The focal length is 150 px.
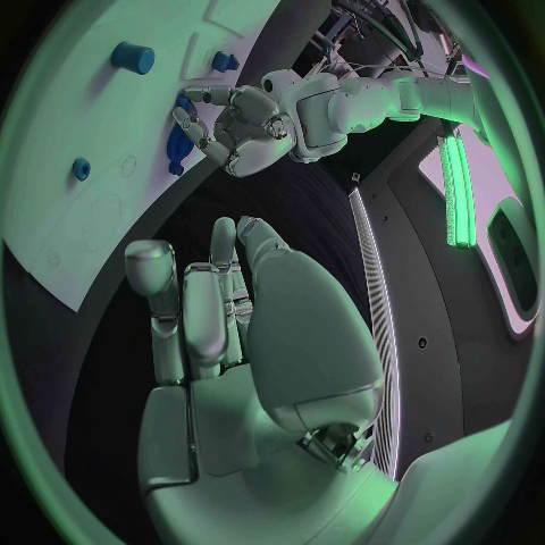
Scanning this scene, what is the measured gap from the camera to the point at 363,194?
93.51 inches

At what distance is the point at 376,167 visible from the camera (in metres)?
2.292

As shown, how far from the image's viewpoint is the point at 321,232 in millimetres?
1427

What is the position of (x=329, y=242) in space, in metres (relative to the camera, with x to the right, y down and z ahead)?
(0.627, -0.244, 1.470)

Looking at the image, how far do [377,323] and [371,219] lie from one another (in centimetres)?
135.9

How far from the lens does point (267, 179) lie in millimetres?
1152

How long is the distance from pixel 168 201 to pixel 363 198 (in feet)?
9.906

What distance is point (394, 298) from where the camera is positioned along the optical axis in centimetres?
141.9

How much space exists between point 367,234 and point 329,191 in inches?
31.73

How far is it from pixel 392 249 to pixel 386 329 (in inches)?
34.28

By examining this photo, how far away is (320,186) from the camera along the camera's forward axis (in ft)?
6.066

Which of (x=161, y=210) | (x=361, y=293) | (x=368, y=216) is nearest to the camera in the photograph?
(x=161, y=210)

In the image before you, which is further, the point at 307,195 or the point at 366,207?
the point at 366,207

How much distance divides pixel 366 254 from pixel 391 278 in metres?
0.524

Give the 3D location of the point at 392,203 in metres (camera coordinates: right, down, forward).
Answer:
(1.906, -0.845, 1.797)

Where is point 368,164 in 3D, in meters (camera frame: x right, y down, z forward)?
(1.946, -1.687, 2.303)

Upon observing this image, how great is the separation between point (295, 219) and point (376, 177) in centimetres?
232.2

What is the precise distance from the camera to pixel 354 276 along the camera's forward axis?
1608mm

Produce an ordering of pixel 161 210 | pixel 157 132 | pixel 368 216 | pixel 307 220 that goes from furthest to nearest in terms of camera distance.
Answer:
1. pixel 368 216
2. pixel 307 220
3. pixel 161 210
4. pixel 157 132

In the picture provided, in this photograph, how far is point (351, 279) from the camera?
1524 millimetres

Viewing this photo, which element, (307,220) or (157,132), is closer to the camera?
(157,132)

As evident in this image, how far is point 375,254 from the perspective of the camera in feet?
6.054

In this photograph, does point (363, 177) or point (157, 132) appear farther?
point (363, 177)
